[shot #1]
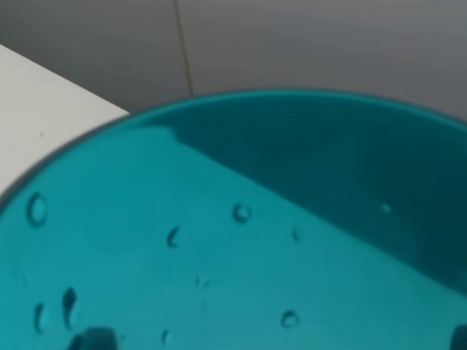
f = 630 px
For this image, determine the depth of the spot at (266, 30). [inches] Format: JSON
{"answer_in": 17.8}
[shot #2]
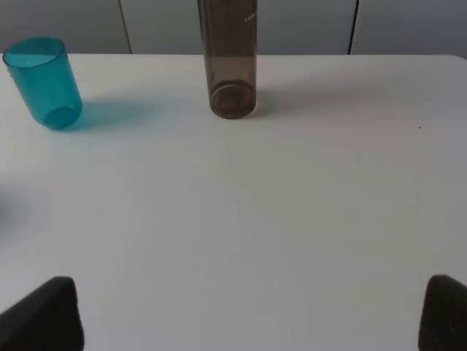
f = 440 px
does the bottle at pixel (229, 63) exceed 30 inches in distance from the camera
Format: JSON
{"answer": false}
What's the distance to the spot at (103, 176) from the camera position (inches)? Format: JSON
{"answer_in": 17.1}
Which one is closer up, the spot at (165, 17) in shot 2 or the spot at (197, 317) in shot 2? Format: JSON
{"answer": "spot at (197, 317) in shot 2"}
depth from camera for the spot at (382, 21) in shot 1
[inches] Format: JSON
{"answer_in": 15.5}
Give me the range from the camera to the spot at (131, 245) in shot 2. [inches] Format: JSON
{"answer_in": 14.7}
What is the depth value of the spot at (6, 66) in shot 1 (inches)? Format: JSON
{"answer_in": 18.2}
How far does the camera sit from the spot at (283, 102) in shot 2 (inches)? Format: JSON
{"answer_in": 20.2}
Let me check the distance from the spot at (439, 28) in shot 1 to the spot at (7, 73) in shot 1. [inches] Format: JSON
{"answer_in": 11.5}
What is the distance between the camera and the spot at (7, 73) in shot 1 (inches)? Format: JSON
{"answer_in": 18.0}
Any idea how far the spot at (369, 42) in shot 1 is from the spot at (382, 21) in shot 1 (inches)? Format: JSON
{"answer_in": 0.8}
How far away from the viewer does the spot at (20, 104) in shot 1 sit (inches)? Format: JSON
{"answer_in": 16.8}
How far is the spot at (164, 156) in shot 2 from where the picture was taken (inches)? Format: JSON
{"answer_in": 17.8}
